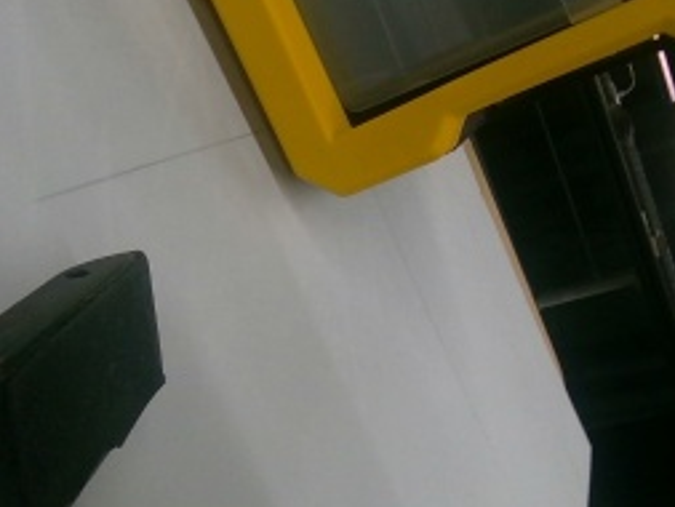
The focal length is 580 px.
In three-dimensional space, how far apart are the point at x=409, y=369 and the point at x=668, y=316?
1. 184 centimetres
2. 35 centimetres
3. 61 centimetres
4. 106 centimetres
4. 106 centimetres

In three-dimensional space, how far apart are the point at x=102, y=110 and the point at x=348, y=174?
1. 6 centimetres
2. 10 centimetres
1. 6 centimetres

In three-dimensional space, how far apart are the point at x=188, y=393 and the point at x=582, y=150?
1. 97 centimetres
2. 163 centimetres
2. 163 centimetres

